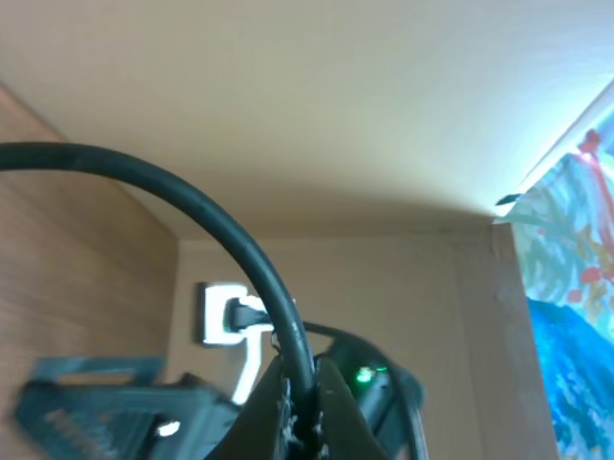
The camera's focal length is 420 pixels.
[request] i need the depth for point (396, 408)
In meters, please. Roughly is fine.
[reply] 0.27m.
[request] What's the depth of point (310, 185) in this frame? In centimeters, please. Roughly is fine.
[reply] 75cm.
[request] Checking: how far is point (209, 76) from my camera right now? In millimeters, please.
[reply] 485mm.
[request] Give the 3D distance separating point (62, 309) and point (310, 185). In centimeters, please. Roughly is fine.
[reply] 44cm.
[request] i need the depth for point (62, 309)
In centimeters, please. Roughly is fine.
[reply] 58cm.
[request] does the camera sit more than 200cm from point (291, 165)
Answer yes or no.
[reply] No.
